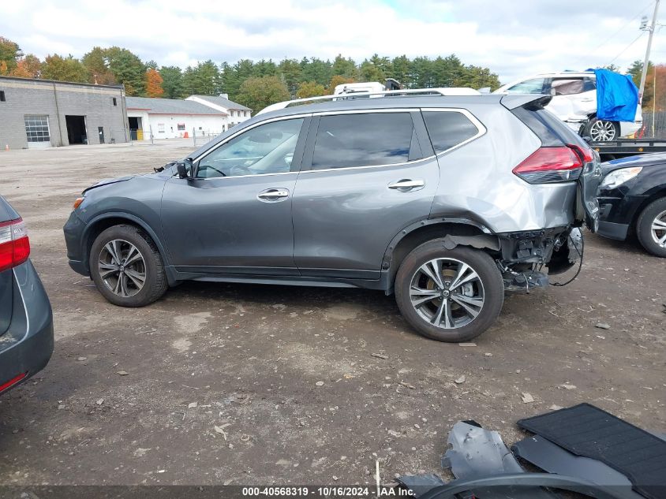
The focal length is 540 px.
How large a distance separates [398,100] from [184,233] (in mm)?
2235

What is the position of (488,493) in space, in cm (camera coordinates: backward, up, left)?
(-245, -111, -71)

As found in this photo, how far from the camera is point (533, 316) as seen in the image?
193 inches

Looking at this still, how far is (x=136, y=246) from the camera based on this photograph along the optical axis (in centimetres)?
504

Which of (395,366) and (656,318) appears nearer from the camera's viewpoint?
(395,366)

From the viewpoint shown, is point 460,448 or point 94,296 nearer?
point 460,448

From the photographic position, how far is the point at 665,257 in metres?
6.85

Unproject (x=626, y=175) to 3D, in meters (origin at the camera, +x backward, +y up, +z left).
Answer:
(-6.96, 0.96, -3.81)

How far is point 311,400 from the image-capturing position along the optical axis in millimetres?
3500

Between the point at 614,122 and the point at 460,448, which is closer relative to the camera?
the point at 460,448

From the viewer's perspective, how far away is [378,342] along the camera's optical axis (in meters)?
4.36

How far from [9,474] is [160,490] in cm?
85

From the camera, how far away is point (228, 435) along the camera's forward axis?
10.3ft

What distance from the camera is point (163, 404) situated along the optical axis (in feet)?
11.4

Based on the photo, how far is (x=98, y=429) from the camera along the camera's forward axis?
322cm

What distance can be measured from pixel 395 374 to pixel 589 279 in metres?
3.33

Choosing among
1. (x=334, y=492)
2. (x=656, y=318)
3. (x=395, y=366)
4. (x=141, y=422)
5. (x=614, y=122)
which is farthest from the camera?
(x=614, y=122)

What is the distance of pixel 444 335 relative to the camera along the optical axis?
169 inches

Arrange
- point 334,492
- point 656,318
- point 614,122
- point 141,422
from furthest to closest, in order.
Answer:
point 614,122, point 656,318, point 141,422, point 334,492

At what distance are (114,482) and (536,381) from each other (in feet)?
8.95

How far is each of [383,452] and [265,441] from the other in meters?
0.68

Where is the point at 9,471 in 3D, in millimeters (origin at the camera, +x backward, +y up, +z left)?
(-2839, -1181, 1715)

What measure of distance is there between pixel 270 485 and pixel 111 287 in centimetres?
324
